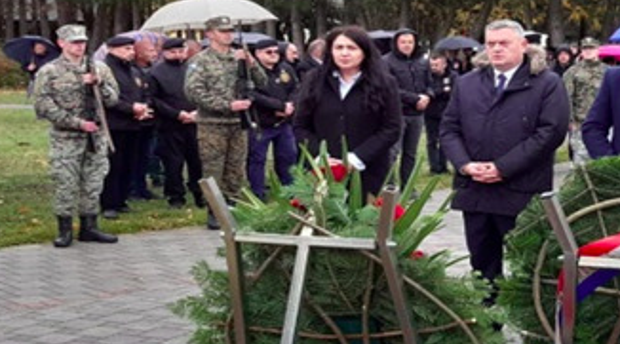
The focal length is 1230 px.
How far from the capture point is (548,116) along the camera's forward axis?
6.86 meters

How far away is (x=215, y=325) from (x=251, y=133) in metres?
9.63

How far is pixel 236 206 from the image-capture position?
374cm

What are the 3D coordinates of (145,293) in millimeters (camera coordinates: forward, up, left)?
(9260, -894, 1190)

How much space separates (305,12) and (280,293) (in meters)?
37.2

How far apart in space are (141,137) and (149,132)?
0.26 m

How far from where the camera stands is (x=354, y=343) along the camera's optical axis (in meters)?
3.51

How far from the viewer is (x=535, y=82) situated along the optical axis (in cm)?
694

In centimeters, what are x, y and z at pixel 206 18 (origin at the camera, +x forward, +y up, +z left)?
(1407, 171, 113)

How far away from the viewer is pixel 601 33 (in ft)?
126

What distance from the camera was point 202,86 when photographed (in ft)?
40.2

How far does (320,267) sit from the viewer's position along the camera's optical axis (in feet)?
11.4

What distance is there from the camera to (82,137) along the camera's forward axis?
36.8 feet

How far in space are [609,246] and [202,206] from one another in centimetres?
1123

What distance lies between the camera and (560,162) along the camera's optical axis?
19698mm

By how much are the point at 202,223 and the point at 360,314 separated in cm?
950

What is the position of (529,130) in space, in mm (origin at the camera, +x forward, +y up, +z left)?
(6880, 238, -1234)

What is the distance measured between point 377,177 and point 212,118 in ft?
12.3
